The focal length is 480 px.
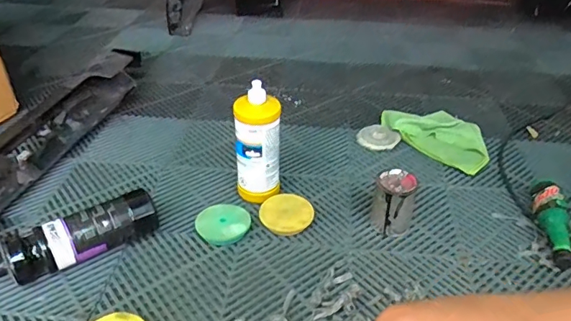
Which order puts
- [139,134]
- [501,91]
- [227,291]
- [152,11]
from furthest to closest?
[152,11] > [501,91] > [139,134] > [227,291]

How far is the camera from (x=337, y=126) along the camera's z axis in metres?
1.153

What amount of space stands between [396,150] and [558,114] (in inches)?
19.51

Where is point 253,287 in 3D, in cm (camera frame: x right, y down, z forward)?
(-5.2, 20.4, 77.4)

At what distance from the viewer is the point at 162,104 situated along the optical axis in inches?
48.44

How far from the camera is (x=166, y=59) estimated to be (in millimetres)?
1433

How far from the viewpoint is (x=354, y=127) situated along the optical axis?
1144 millimetres

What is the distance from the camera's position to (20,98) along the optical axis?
1.207 m

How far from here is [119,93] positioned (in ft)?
3.889

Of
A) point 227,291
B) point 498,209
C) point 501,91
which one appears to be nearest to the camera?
point 227,291

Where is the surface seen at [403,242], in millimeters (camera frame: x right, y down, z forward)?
(210, 145, 855)

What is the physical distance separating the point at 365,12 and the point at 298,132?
0.910 metres

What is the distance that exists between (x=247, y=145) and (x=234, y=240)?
0.170m

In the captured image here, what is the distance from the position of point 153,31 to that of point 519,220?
50.07 inches

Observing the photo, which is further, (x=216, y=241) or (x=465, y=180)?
(x=465, y=180)

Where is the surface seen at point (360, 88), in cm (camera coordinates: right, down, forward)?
(20.5, -19.7, 131.3)

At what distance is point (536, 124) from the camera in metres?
1.108

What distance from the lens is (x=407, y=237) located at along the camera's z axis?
2.836 ft

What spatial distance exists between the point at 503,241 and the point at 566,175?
320 mm

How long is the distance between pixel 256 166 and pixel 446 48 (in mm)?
828

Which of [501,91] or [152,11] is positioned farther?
[152,11]

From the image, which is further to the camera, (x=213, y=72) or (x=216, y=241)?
(x=213, y=72)

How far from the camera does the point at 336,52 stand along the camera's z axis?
5.000 ft
